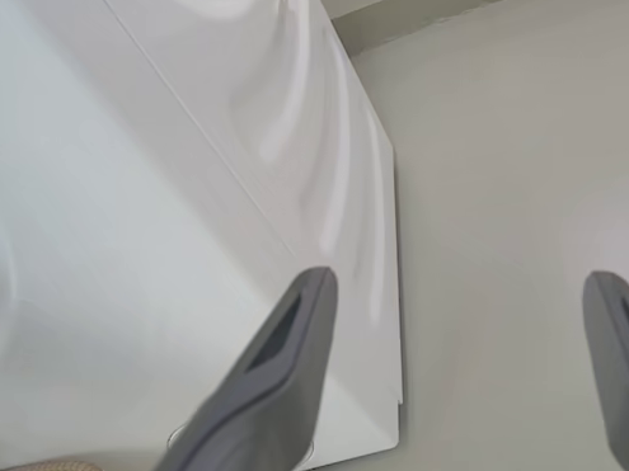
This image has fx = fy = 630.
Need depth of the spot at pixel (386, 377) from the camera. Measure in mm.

503 mm

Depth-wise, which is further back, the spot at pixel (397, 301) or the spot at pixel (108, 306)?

the spot at pixel (397, 301)

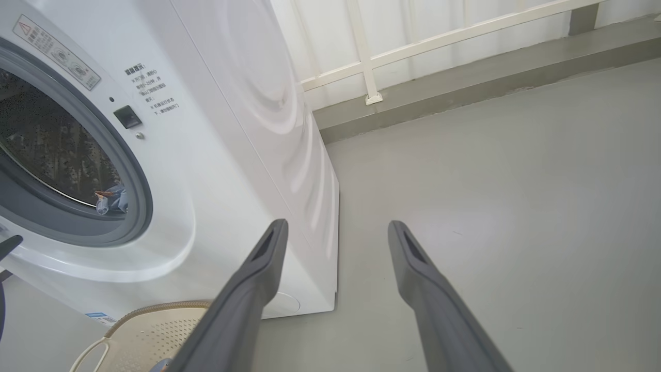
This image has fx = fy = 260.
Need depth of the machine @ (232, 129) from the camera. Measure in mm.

285 mm

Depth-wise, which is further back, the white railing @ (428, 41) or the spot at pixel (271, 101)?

the white railing @ (428, 41)

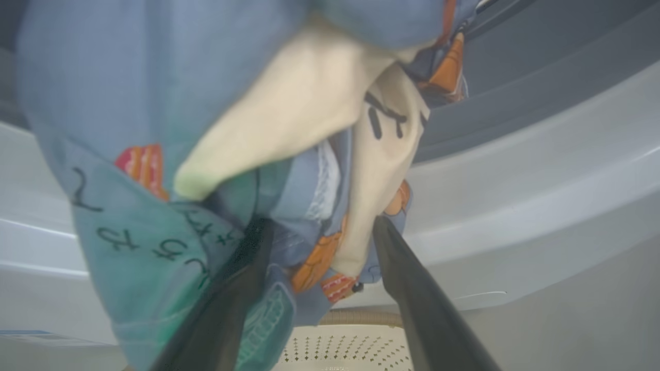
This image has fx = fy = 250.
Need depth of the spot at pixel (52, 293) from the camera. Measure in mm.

132 mm

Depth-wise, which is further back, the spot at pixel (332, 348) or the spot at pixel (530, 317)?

the spot at pixel (530, 317)

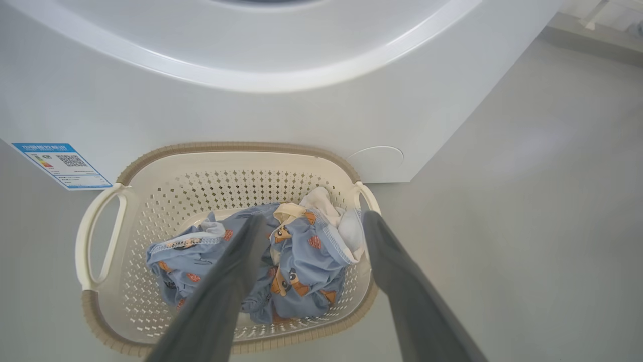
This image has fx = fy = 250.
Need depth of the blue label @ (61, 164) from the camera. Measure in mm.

302 mm

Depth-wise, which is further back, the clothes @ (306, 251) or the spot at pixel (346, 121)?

the spot at pixel (346, 121)

